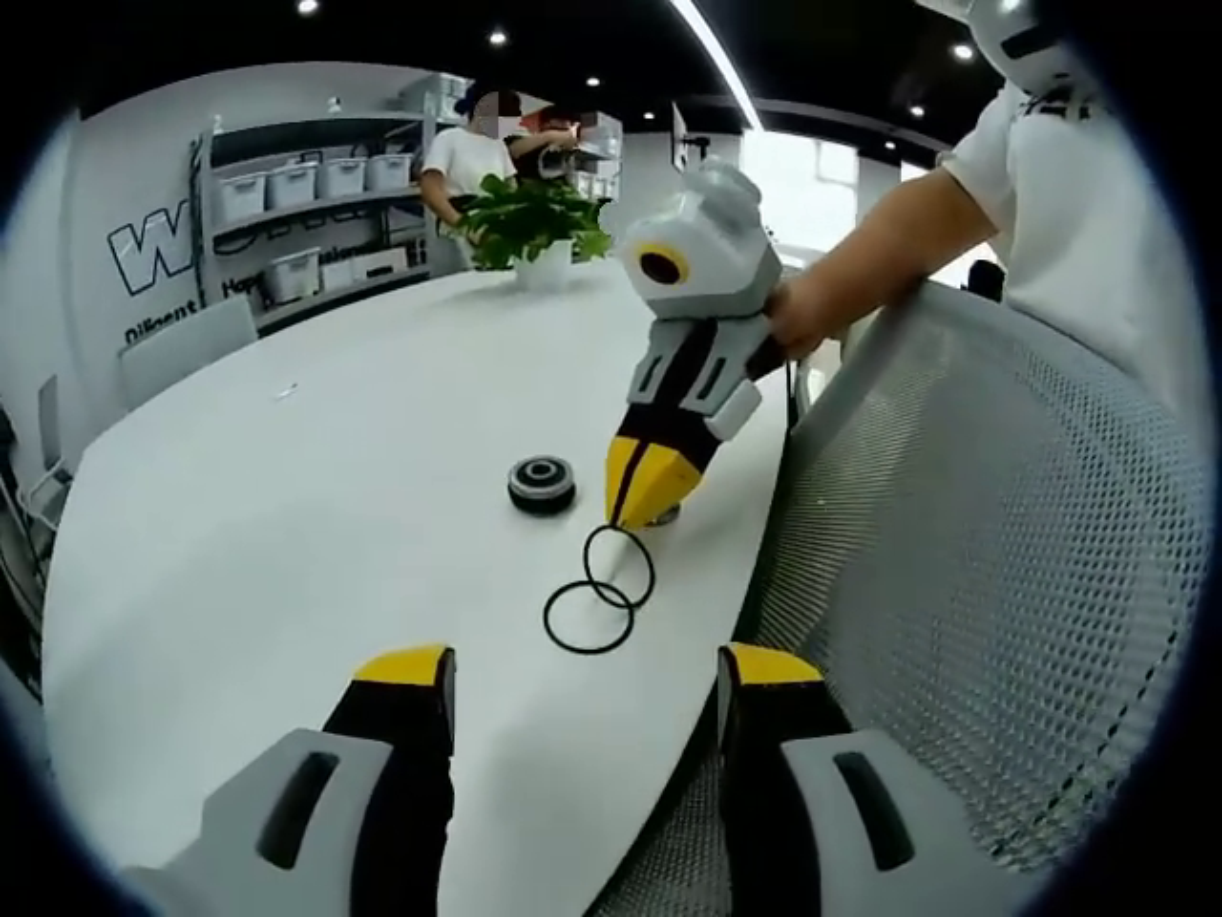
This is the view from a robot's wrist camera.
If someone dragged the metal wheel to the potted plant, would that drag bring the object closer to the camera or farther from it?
farther
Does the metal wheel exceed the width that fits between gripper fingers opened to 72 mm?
No
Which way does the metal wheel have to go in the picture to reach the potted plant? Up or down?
up
